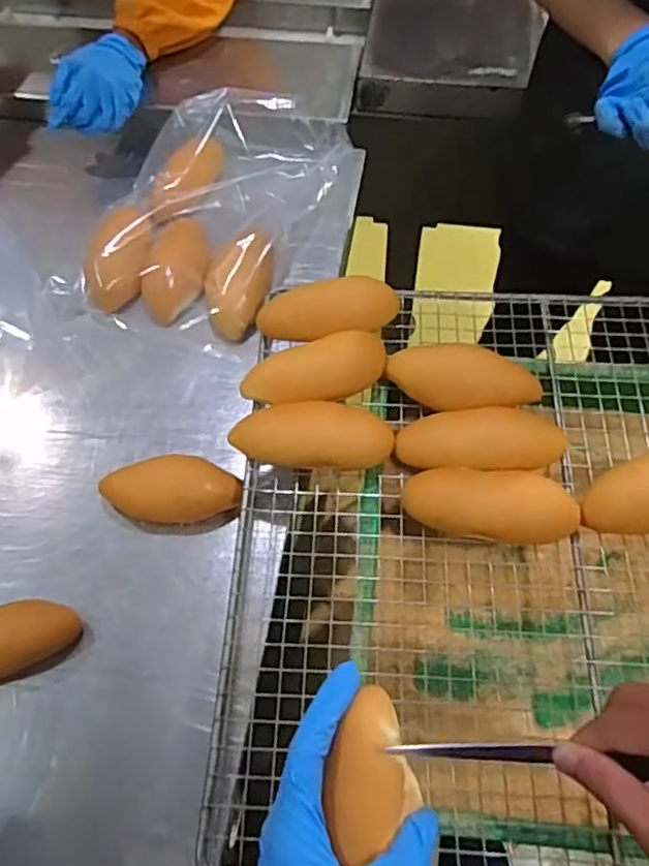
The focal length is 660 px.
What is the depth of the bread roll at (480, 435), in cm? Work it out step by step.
Edge pixels: (395, 439), (565, 439)
Physical size: about 15.2 cm
Size in pixels = 565 - 395 = 170 px
Depth = focal length * physical size / size in pixels = 660 * 15.2 / 170 = 59.0 cm
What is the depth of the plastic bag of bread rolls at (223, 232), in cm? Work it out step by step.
Edge pixels: (294, 101), (153, 321)
Physical size: about 32.5 cm
Size in pixels = sqrt((294 - 153)^2 + (321 - 101)^2) = 261 px
Depth = focal length * physical size / size in pixels = 660 * 32.5 / 261 = 82.2 cm
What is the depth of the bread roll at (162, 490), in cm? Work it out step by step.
Edge pixels: (98, 490), (242, 490)
Physical size: about 14.1 cm
Size in pixels = 242 - 98 = 144 px
Depth = focal length * physical size / size in pixels = 660 * 14.1 / 144 = 64.6 cm
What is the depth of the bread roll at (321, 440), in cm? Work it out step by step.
Edge pixels: (228, 434), (395, 439)
Physical size: about 15.6 cm
Size in pixels = sqrt((395 - 228)^2 + (439 - 434)^2) = 167 px
Depth = focal length * physical size / size in pixels = 660 * 15.6 / 167 = 61.7 cm
